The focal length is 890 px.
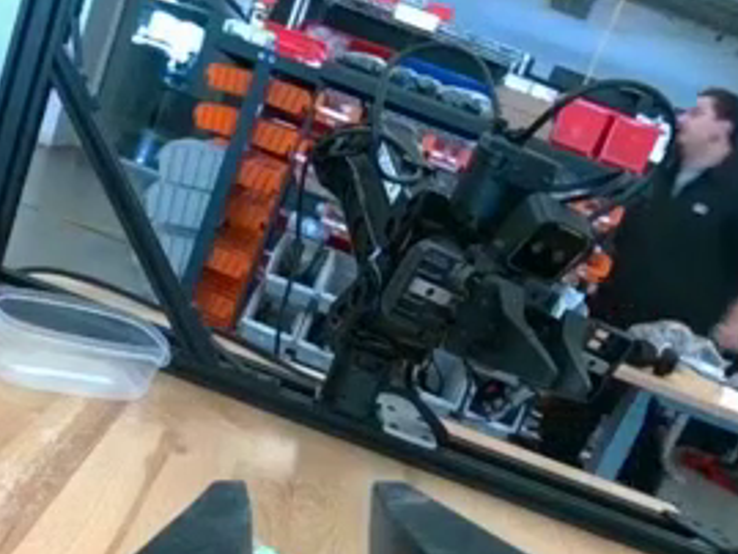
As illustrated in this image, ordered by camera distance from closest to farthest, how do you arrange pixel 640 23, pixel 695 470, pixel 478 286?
1. pixel 478 286
2. pixel 695 470
3. pixel 640 23

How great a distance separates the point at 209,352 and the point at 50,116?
322.9 cm

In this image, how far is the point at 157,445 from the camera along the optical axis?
61.7 centimetres

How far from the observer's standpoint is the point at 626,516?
32.77 inches

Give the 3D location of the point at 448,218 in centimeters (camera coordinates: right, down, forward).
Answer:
(5.7, -4.3, 70.5)

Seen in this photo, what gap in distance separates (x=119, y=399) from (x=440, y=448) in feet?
0.983

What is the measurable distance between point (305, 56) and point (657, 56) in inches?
116.55

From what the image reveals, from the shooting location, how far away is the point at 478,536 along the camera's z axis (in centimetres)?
8.9

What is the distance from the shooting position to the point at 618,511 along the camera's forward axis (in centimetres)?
84.4

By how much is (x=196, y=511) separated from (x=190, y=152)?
274.6cm

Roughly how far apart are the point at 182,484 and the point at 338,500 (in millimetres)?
129

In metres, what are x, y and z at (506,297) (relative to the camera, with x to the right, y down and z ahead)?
(0.085, 0.015, 0.598)

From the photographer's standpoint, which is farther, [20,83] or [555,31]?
[555,31]

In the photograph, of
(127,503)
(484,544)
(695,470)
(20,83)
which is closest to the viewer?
(484,544)

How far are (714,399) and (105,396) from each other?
6.883ft

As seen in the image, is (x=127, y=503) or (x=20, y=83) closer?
(x=127, y=503)

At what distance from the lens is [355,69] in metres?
2.653

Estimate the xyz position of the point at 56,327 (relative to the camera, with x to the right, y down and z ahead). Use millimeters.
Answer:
(-256, 40, 697)

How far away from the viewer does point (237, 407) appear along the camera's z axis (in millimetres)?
761

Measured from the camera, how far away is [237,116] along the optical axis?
2.741 meters

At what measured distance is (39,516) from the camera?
46.1 centimetres

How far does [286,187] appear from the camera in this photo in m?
2.731

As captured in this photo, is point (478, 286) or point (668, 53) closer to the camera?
point (478, 286)
